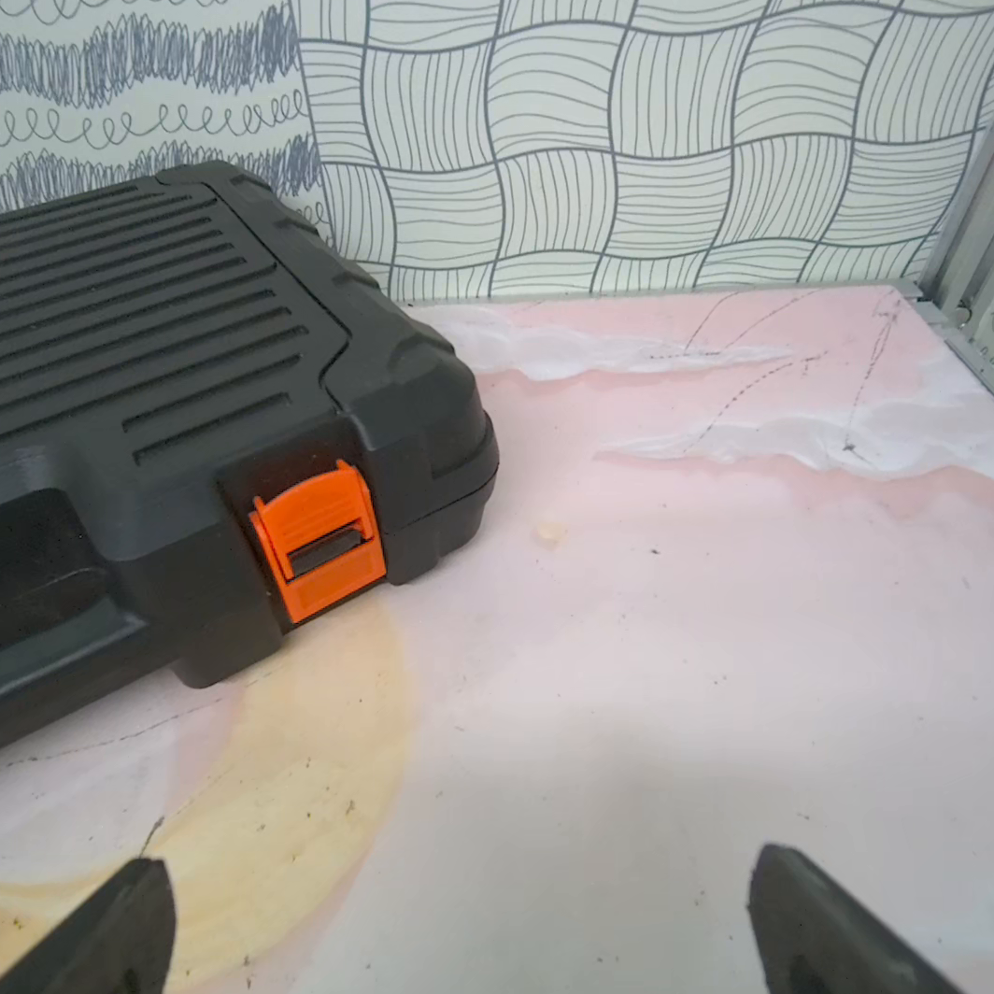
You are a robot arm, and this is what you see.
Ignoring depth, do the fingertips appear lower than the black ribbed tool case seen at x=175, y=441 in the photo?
yes

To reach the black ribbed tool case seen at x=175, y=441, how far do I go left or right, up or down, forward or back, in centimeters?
8.6 cm left / 2.6 cm up / 11.6 cm forward

